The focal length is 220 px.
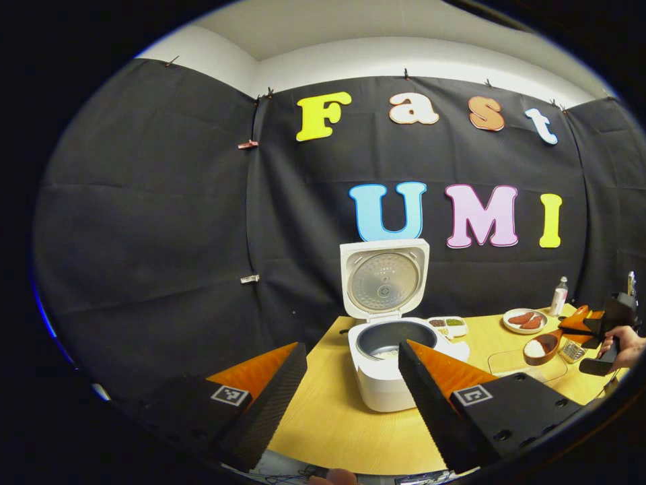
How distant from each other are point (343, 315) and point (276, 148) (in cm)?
102.2

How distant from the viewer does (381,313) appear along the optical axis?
579 mm

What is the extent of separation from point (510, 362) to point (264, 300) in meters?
1.074

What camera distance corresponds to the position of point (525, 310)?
575 mm

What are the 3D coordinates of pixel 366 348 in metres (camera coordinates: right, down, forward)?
(0.109, 0.323, 0.504)

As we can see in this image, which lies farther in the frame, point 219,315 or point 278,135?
point 278,135

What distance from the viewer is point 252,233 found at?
100.6 cm

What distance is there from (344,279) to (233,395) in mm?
487

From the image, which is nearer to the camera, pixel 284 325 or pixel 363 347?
pixel 363 347

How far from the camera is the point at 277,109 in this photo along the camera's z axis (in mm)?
990

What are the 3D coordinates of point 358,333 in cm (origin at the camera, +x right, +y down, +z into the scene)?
(9.0, 27.7, 52.7)

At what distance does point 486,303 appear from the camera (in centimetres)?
75.1

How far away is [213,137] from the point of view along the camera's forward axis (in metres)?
0.795

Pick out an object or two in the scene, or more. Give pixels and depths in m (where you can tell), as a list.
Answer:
- clear rice container (519, 364)
- white rice cooker (381, 387): 0.299 m

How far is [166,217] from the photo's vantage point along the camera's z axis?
62.3 centimetres

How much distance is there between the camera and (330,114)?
2.963 ft

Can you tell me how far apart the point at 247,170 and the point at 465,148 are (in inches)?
41.75

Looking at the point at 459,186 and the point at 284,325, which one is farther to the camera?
the point at 284,325
